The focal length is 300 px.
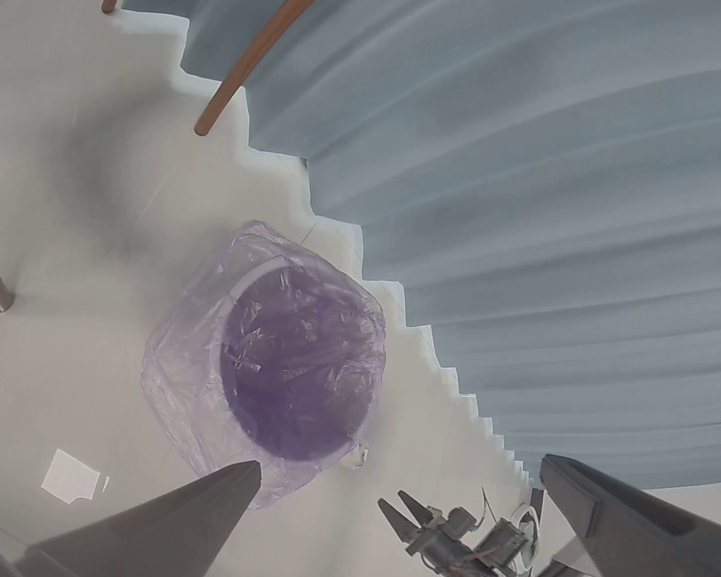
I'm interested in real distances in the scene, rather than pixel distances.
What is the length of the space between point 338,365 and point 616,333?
2.202 feet

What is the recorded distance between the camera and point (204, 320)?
29.9 cm

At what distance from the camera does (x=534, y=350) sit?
0.77 meters

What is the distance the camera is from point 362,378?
0.40 m

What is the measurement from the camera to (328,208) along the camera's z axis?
0.63 meters

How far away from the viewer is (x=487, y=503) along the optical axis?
1160mm

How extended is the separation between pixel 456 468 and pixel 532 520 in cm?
119.2

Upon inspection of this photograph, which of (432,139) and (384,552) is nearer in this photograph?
(432,139)

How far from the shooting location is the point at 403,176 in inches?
21.03

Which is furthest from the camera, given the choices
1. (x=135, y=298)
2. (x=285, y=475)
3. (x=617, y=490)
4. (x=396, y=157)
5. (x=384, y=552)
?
(x=384, y=552)

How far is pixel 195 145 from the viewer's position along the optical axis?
0.50 m

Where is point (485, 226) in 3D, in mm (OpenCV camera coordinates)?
(235, -122, 545)

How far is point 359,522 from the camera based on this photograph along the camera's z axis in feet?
2.01

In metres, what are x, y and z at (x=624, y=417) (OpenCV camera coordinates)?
(0.934, 0.450, 0.777)

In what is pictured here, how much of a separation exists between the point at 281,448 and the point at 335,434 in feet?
0.25

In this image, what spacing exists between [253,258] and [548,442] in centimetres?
145.3

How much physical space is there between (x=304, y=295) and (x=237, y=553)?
46.1 centimetres

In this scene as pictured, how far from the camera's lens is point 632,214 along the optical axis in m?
0.38

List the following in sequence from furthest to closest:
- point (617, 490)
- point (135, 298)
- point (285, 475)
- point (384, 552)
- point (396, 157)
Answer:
point (384, 552) > point (396, 157) > point (135, 298) > point (285, 475) > point (617, 490)

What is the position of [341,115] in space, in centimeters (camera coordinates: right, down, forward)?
(-3.8, -31.0, 51.1)

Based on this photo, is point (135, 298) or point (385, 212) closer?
point (135, 298)

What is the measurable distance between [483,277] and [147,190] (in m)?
0.70

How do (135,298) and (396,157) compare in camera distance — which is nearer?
(135,298)
